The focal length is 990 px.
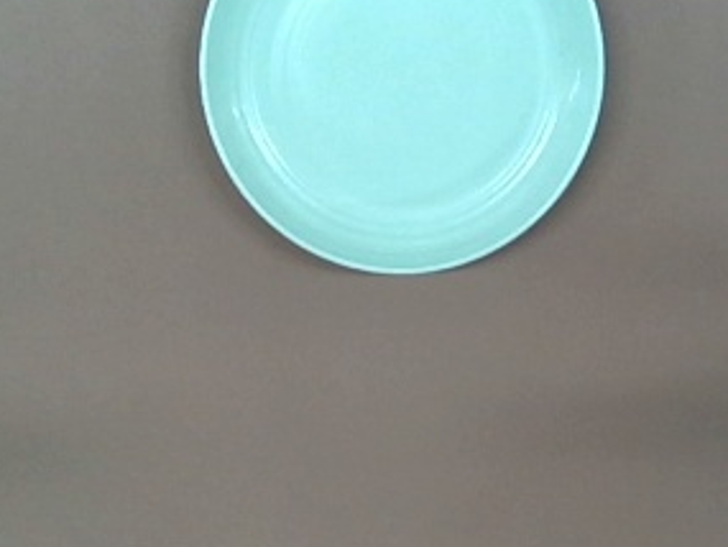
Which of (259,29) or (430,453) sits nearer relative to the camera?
(259,29)

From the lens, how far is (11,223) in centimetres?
54.2

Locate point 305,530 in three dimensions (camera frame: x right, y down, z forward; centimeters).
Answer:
(-3.4, 15.1, 57.6)

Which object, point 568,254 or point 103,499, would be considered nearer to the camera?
point 568,254

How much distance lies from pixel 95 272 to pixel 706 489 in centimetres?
36.6

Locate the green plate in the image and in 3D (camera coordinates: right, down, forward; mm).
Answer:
(249, 139), at (-58, -68, 514)

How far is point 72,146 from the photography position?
20.87 inches

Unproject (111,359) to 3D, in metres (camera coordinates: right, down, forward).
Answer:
(-0.141, 0.049, 0.557)

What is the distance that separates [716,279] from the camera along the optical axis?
1.737ft

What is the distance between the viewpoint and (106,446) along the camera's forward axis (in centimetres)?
57.0

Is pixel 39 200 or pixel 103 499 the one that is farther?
pixel 103 499

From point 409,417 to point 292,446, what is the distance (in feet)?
0.23

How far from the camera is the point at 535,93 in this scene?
0.51 metres

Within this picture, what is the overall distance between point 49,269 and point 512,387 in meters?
0.26

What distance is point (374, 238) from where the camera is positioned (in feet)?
1.72

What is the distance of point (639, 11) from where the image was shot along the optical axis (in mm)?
501

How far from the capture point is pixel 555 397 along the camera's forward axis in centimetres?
54.9

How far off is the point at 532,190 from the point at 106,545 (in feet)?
1.07
